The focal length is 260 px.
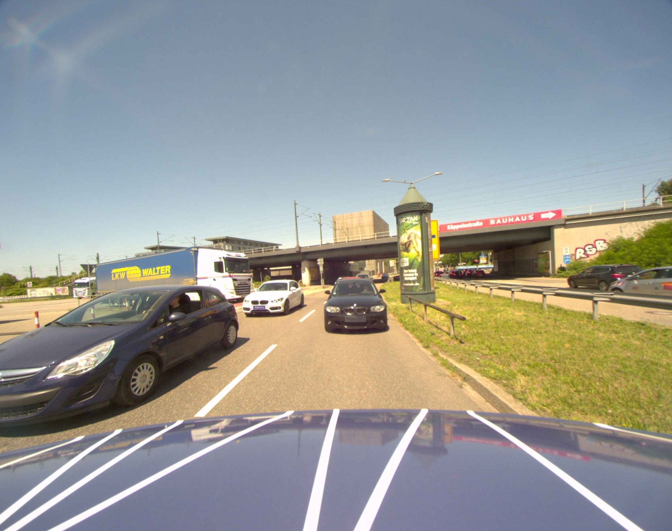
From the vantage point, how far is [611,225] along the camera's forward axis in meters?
28.0

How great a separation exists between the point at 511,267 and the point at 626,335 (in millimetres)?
48047

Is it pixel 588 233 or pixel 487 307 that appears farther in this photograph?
pixel 588 233

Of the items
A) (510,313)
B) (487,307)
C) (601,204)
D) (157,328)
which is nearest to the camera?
(157,328)

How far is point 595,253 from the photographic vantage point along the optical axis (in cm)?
2855

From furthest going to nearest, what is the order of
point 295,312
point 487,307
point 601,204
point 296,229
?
point 296,229
point 601,204
point 295,312
point 487,307

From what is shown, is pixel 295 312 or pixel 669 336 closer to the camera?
pixel 669 336

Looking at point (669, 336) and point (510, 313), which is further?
point (510, 313)

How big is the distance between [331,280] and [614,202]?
144 feet

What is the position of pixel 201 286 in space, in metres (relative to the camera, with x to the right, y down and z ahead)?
(-9.46, 1.50, 18.32)

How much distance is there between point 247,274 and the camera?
61.3ft

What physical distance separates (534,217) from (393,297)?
26726 millimetres

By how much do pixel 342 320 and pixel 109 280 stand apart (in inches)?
1035

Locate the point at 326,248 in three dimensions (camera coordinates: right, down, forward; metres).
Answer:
(-1.55, -2.77, 43.99)

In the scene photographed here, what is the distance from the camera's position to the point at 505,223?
3230 cm

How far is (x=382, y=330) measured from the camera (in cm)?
658

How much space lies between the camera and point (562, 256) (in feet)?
97.9

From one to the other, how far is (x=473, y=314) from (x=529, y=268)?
124ft

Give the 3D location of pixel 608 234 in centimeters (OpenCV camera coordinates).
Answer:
(2923, -332, 2809)

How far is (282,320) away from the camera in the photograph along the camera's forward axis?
32.8 ft

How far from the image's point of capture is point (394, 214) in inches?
467

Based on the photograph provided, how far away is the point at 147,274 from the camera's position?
20.9 m

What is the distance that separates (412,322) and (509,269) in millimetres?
49768
